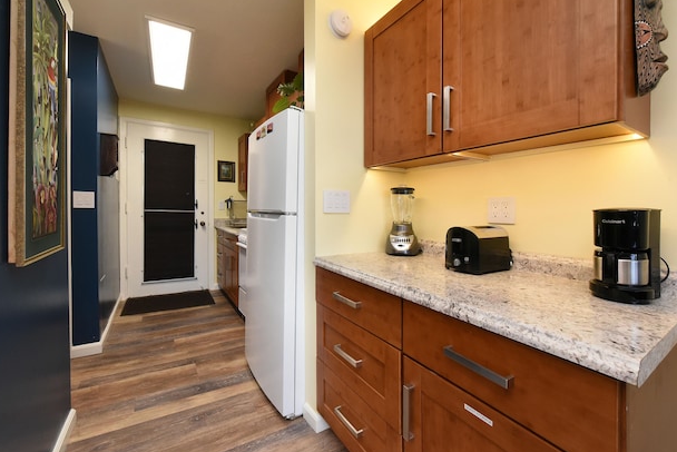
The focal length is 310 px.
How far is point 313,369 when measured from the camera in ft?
5.30

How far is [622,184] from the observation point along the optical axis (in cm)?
102

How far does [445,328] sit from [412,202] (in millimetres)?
1043

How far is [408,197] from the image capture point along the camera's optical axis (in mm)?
1782

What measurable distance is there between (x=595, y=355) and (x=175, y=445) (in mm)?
1736

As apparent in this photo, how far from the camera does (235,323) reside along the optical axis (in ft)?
10.0

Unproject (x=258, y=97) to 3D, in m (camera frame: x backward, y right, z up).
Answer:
(-3.58, -0.92, 1.50)

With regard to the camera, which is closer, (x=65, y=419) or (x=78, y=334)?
(x=65, y=419)

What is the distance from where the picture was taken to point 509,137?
104cm

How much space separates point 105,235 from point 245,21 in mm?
2182

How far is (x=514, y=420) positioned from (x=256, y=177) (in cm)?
170

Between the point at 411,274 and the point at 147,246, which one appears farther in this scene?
the point at 147,246

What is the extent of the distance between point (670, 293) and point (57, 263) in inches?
91.3

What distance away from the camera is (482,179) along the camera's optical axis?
1436mm

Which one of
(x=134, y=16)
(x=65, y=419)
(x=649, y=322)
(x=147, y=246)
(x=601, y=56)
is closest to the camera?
(x=649, y=322)

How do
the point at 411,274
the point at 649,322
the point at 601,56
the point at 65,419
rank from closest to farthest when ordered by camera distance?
the point at 649,322, the point at 601,56, the point at 411,274, the point at 65,419

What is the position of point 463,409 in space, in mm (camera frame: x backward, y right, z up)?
(-812, 330, -481)

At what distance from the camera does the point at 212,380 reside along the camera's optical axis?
80.0 inches

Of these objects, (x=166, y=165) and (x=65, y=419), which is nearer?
(x=65, y=419)

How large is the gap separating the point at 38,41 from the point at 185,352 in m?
2.13

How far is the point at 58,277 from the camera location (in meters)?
1.45

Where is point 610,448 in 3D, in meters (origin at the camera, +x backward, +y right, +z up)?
(-0.54, 0.48, -0.39)

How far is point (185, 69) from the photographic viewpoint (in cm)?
286
